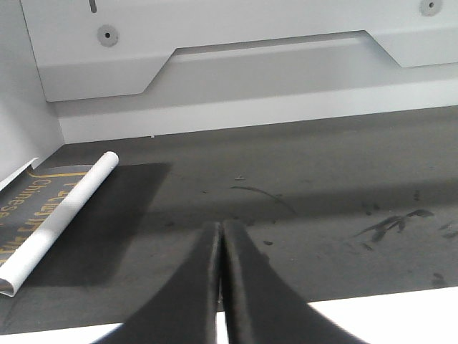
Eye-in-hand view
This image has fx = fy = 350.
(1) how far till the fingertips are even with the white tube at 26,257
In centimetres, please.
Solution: 27.0 centimetres
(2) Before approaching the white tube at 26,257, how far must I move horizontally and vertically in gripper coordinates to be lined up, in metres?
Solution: left 0.240 metres; down 0.210 metres
